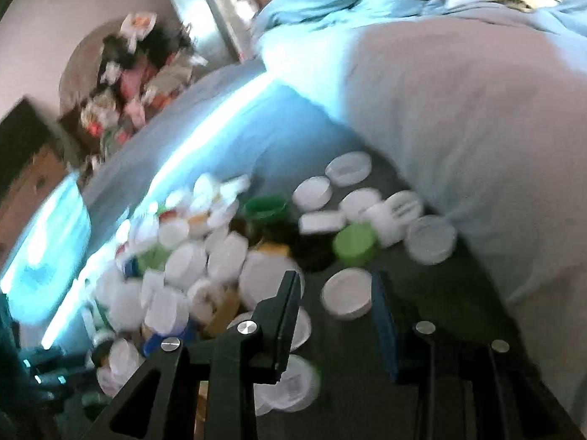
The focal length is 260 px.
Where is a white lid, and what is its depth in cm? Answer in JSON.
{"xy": [347, 298], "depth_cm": 15.4}
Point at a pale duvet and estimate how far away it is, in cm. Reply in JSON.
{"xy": [520, 161], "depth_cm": 9.8}
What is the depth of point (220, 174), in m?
0.325
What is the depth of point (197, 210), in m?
0.239
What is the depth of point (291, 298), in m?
0.097
